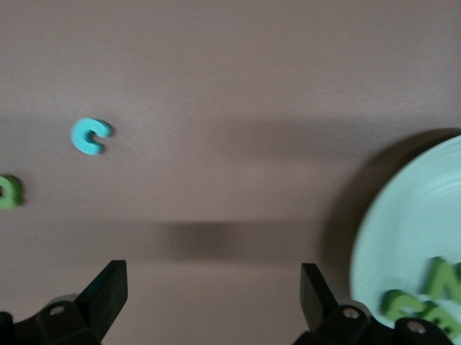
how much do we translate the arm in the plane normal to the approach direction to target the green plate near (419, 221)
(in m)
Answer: Just 0.149 m to the right and 0.016 m up.
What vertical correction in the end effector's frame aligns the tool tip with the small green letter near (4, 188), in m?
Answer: The gripper's vertical error to the small green letter near (4, 188), expressed in its own frame, is 0.041 m up.
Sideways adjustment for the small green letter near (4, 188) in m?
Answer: Roughly 0.157 m to the left for the small green letter near (4, 188).
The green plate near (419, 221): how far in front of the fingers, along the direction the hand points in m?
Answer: Approx. 0.055 m.
